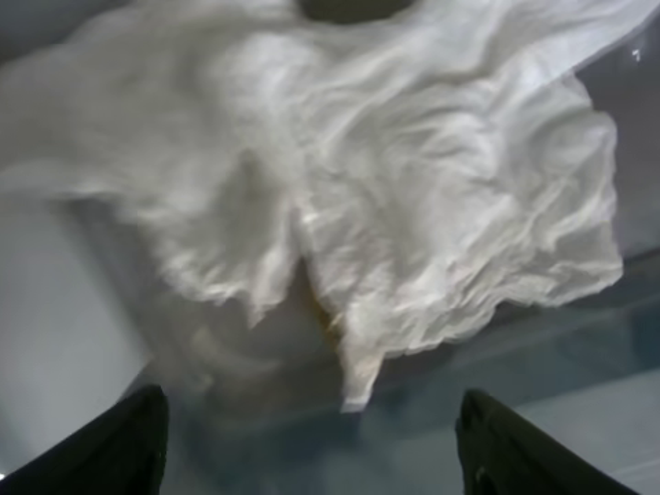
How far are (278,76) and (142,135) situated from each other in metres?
0.053

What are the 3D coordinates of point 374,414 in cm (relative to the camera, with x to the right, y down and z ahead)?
(2.0, 7.5, 20.0)

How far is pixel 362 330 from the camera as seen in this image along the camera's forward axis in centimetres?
13.8

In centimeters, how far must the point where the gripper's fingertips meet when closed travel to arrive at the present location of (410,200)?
6.3

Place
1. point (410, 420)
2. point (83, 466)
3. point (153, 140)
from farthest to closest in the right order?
point (410, 420) → point (153, 140) → point (83, 466)

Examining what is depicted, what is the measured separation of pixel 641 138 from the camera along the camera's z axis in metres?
0.171

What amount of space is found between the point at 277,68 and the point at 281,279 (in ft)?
0.228

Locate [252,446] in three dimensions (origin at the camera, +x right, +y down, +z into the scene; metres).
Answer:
(-0.036, 0.092, 0.203)

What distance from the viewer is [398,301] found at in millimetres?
133

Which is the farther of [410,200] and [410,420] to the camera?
[410,420]

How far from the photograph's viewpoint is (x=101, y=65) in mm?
141

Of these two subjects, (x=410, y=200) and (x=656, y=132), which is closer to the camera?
(x=410, y=200)

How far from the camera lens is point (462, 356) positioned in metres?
0.192

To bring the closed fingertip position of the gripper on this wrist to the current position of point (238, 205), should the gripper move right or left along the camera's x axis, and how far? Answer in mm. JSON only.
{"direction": "left", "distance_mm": 27}

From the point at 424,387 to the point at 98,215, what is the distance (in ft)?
0.505

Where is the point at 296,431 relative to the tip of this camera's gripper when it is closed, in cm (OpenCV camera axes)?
(-1.1, 4.9, 10.7)

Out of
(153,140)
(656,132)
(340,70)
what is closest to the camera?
(340,70)

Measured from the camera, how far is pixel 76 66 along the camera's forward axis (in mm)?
140

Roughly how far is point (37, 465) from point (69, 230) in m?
0.141

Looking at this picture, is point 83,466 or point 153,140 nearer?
point 83,466

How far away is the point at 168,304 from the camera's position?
7.09 inches

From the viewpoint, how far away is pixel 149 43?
14.0 cm

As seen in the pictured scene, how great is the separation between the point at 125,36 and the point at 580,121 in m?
0.149

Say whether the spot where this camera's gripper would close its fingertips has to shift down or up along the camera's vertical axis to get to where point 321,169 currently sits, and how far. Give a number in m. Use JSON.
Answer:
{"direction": "up", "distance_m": 0.057}

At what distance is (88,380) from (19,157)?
10.2 cm

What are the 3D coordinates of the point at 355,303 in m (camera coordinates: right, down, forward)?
(0.007, 0.017, 0.134)

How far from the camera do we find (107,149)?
143mm
